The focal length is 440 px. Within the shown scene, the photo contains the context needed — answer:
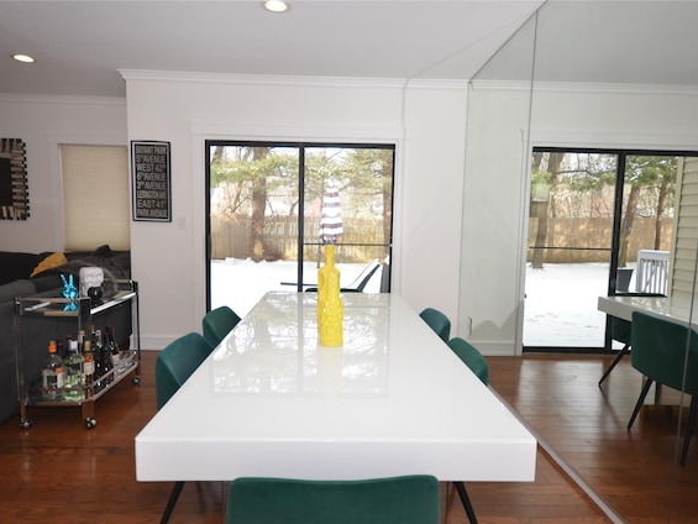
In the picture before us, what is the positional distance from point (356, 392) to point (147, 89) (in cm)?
383

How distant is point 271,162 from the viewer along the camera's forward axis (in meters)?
4.19

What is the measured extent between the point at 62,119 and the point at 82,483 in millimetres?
4269

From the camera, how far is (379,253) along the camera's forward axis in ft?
14.2

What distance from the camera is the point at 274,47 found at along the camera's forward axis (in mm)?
3345

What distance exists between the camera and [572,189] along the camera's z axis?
99.1 inches

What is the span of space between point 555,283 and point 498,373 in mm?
1092

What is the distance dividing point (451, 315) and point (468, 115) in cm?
190

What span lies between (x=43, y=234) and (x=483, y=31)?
4.97m

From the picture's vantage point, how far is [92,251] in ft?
16.4

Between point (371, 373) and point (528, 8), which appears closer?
point (371, 373)

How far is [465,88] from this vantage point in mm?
4108

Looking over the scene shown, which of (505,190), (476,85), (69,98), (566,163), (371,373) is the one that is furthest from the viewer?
(69,98)

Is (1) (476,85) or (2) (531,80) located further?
(1) (476,85)

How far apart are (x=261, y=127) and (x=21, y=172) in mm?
2993

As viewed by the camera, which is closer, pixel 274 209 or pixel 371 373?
pixel 371 373

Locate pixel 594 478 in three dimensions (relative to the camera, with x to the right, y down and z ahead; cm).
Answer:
(115, 102, 209)

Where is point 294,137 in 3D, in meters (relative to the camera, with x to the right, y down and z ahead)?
(-0.50, -1.15, 4.09)

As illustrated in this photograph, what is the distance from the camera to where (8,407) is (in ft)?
8.33

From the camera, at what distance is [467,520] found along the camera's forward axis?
1.86 metres

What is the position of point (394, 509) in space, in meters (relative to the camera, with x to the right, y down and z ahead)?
(0.08, 0.45, 0.81)

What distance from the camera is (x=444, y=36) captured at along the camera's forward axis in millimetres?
3136

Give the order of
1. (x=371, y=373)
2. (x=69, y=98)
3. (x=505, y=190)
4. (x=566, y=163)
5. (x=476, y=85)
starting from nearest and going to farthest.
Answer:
1. (x=371, y=373)
2. (x=566, y=163)
3. (x=505, y=190)
4. (x=476, y=85)
5. (x=69, y=98)
